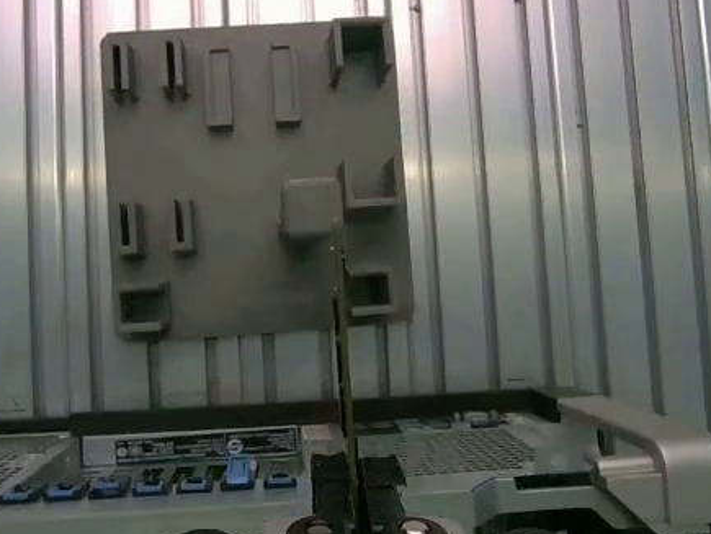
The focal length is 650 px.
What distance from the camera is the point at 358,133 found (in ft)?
1.49

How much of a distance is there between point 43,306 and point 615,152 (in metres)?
0.43

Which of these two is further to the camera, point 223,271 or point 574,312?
point 574,312

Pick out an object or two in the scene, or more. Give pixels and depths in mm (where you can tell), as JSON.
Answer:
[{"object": "grey fixture plate", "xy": [249, 195], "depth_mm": 445}, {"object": "thin strip", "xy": [342, 343]}]

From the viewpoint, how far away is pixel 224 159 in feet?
1.45

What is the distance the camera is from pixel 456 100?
0.47 metres

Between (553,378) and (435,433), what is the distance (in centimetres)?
12.0

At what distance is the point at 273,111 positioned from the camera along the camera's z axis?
447 millimetres

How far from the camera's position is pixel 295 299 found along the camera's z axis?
0.45 metres

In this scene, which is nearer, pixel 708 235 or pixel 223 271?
pixel 223 271

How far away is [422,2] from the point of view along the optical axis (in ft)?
1.55

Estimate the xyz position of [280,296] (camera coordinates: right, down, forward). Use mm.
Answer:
(-52, 20, 447)

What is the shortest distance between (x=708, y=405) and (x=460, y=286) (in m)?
0.20

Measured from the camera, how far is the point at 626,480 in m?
0.30

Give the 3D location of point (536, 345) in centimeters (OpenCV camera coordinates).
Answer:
(12.9, 5.6, 47.4)

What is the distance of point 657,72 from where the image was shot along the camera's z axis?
49.1 centimetres

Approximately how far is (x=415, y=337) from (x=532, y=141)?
168 mm
